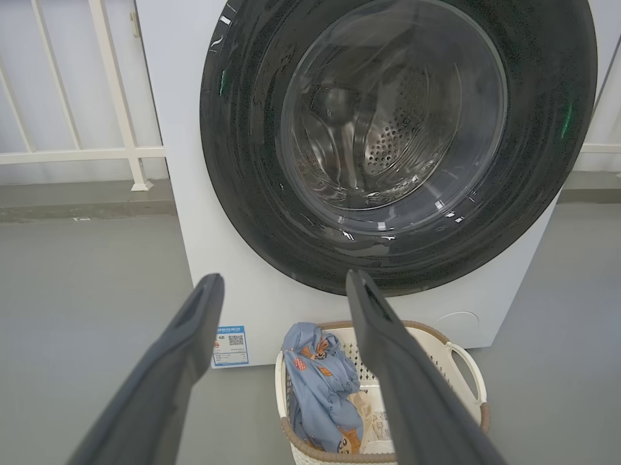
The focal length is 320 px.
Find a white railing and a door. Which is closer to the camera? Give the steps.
White railing: at (10, 155), depth ≈ 102.8 cm
Door: at (244, 162), depth ≈ 39.0 cm
Depths: 39.0 < 102.8
Closer: door
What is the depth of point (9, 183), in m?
1.162
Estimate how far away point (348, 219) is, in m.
0.486
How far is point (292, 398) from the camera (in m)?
0.422
